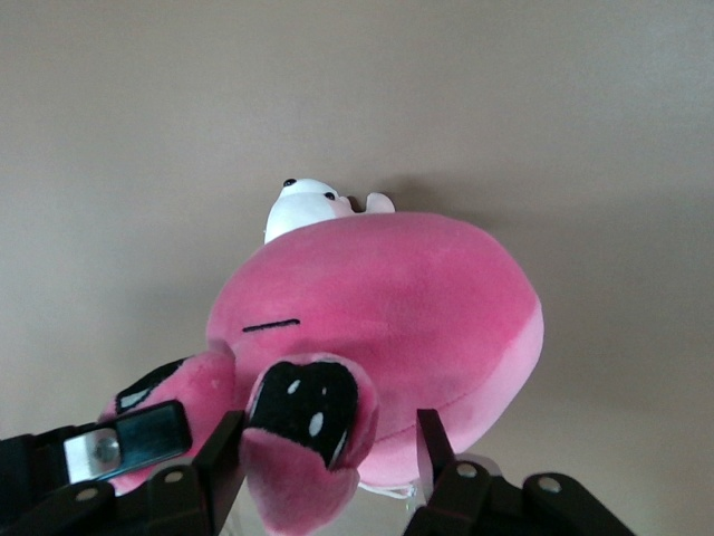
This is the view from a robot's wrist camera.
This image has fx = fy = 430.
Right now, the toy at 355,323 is 41 millimetres from the gripper tips.
